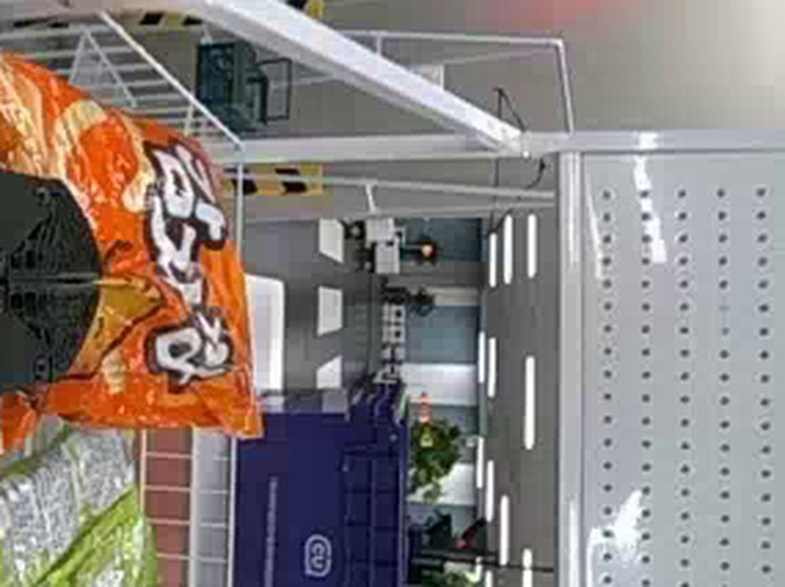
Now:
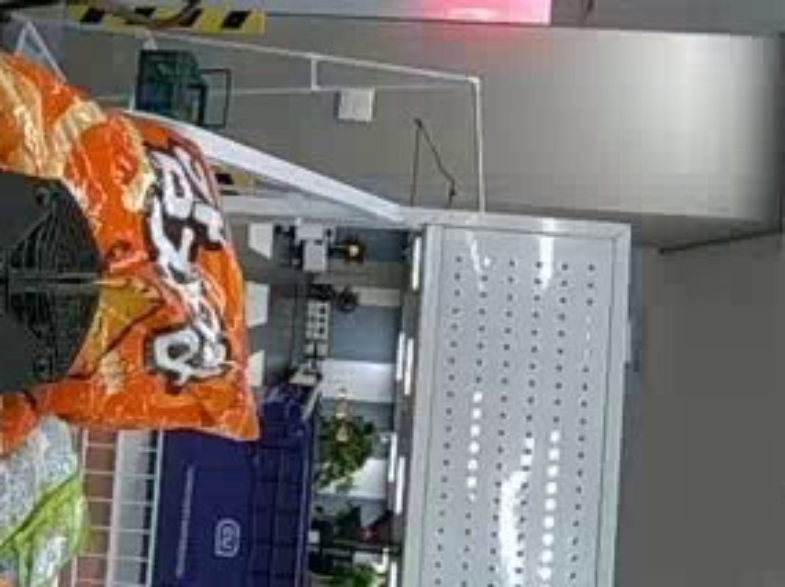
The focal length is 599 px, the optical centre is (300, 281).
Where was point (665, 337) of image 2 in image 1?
out of view
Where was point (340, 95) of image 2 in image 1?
hidden
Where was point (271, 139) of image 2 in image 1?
[338, 128]
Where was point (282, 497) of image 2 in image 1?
[377, 510]
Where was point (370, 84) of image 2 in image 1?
[441, 58]
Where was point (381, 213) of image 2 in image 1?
[501, 138]
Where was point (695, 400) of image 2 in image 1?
out of view
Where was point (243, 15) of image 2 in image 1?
[300, 3]
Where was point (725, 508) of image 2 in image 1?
out of view
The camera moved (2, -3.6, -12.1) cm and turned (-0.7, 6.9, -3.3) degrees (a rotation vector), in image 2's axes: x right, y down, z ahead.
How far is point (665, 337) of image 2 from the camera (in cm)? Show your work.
Same point in image 1: out of view, so can't triangulate
Depth ≈ 282.3 cm
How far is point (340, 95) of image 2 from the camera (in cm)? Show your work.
Same point in image 1: hidden, so can't triangulate
Depth ≈ 225.4 cm
